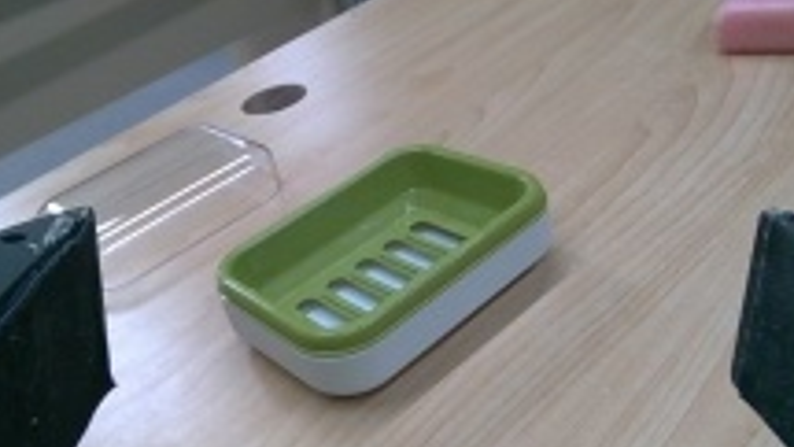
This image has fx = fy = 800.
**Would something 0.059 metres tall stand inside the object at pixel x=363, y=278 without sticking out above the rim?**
no

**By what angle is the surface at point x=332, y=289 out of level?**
0°

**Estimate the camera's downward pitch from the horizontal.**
33°

